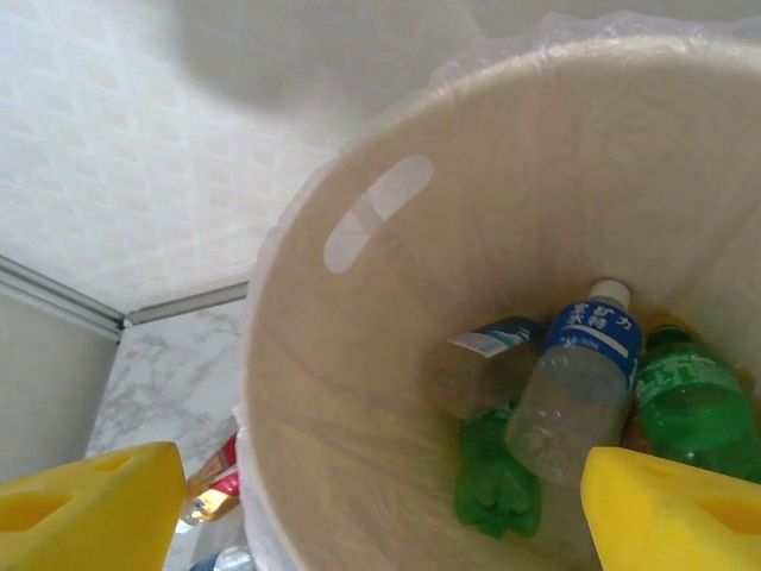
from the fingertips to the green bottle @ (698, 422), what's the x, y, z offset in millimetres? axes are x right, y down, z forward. (181, 40, 171)
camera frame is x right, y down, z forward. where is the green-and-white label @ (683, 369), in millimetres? (190, 50, 291)
